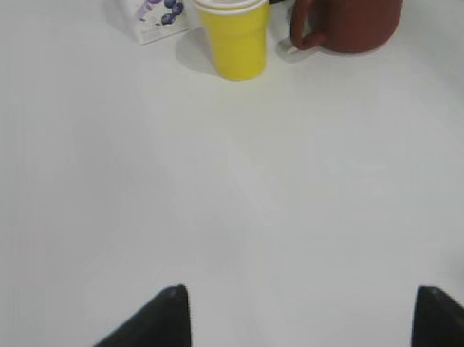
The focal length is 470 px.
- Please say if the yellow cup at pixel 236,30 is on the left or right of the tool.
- Left.
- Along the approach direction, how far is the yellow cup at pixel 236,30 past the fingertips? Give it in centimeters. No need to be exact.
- 30 centimeters.
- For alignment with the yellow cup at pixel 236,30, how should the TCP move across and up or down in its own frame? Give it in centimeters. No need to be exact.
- Left 5 centimeters / up 6 centimeters.
